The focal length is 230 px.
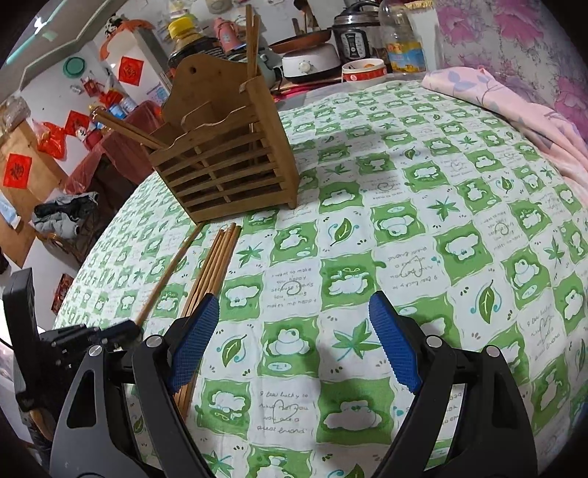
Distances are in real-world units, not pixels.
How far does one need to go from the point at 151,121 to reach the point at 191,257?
2.11m

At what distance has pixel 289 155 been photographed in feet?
0.80

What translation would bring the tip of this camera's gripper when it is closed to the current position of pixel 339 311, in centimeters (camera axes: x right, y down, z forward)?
(2.9, 1.5, 1.8)

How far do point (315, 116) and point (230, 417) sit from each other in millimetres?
486

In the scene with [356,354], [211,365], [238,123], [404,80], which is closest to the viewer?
[356,354]

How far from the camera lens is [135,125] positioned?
4.647 feet

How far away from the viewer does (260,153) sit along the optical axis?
0.20 m

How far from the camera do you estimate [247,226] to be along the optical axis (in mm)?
246

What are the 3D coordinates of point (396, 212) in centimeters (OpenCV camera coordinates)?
(9.0, -2.1, 18.5)

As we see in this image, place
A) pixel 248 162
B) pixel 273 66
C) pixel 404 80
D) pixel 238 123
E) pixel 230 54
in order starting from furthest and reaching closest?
pixel 230 54 > pixel 273 66 > pixel 404 80 > pixel 248 162 > pixel 238 123

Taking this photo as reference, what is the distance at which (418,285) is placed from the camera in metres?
0.14

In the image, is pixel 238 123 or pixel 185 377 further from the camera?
pixel 238 123

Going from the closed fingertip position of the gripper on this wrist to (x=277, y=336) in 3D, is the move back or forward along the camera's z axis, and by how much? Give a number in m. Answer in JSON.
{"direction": "forward", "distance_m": 0.021}

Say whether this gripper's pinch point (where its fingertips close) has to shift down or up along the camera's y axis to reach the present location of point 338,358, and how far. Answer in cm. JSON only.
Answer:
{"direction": "down", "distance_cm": 4.1}

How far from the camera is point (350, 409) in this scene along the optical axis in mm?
101

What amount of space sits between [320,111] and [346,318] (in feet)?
1.37

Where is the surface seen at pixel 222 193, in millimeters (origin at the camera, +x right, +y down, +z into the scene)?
(-80, -47, 239)

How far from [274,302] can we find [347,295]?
0.185 ft

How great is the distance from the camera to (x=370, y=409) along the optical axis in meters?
0.10

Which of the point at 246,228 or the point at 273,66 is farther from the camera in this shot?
the point at 273,66

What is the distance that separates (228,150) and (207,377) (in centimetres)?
20.3

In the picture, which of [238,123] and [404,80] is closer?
[238,123]

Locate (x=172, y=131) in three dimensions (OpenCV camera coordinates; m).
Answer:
(-0.155, -0.131, 0.234)

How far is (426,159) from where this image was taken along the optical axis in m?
0.22

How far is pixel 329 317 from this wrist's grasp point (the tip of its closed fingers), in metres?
0.04

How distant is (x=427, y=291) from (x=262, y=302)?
125mm

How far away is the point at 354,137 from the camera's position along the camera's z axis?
298mm
